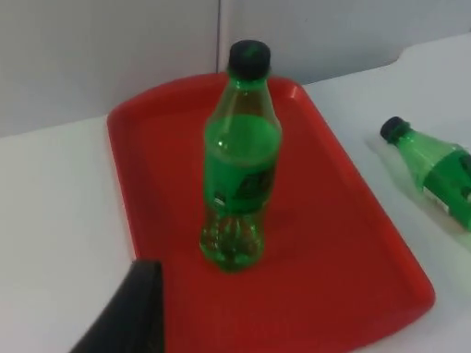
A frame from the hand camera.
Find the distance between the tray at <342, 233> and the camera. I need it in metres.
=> 0.574
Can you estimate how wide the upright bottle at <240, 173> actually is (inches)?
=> 2.2
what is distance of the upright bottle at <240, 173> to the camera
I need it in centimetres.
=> 43.8
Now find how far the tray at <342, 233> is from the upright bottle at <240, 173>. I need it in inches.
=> 7.6
